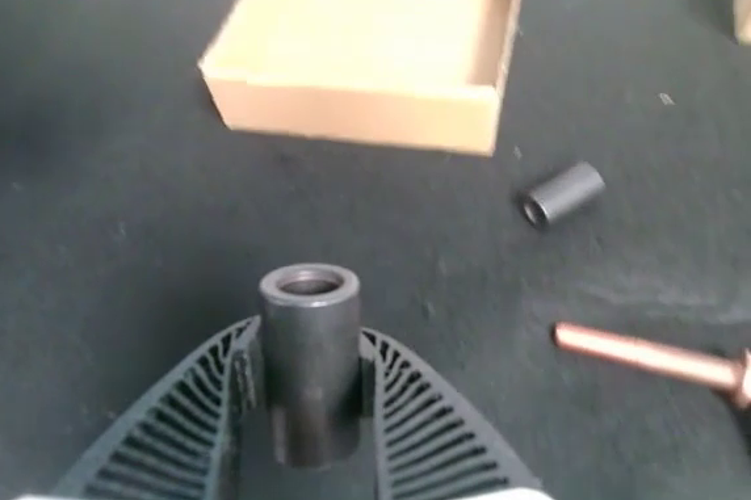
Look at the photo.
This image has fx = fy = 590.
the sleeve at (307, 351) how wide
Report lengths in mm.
Looks like 19 millimetres.
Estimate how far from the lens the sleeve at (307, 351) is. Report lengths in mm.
The depth is 112 millimetres.
